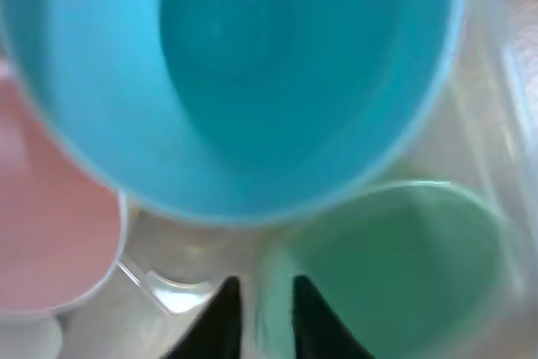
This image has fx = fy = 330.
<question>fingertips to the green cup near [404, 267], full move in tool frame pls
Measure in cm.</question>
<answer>right 7.9; down 6.2; forward 8.1</answer>
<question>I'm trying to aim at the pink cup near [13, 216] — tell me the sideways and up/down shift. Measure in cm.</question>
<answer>left 7.4; up 2.0</answer>
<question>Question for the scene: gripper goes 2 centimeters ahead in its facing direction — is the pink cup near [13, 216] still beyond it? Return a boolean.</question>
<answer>False</answer>
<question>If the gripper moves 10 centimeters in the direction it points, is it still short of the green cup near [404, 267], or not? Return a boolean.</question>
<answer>False</answer>
